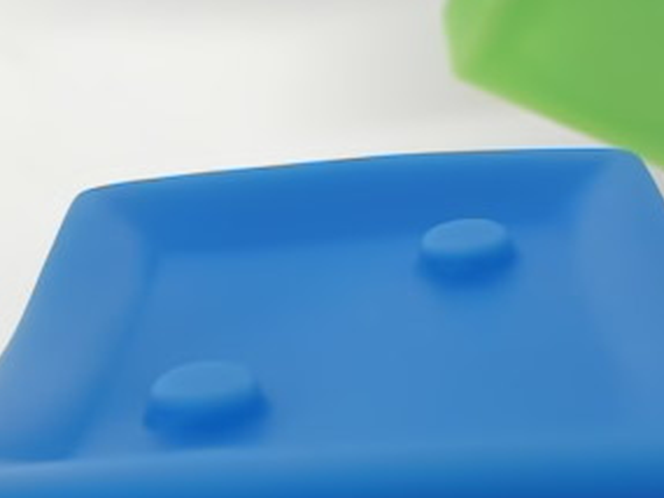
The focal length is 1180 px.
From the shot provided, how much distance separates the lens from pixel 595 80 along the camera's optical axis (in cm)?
20.2

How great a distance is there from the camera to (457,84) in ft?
0.839

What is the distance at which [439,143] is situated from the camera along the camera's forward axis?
260 mm

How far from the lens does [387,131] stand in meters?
0.260

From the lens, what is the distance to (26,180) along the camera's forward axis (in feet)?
0.884

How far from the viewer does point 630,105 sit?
20.4cm

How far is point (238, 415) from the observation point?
0.077 m

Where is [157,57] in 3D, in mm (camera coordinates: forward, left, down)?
(257, 38, -42)

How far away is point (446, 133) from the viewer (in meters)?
0.260

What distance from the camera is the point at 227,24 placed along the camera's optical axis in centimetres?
25.3

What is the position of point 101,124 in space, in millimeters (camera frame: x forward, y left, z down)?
(263, 51, -28)
